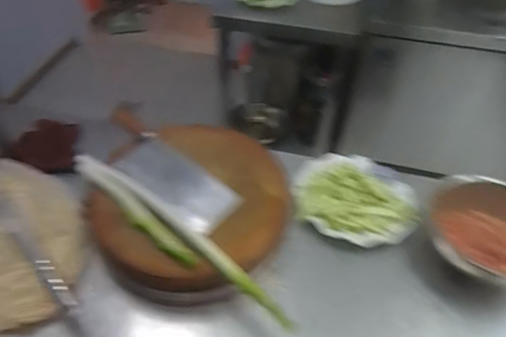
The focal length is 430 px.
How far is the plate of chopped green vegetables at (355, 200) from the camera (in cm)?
85.4
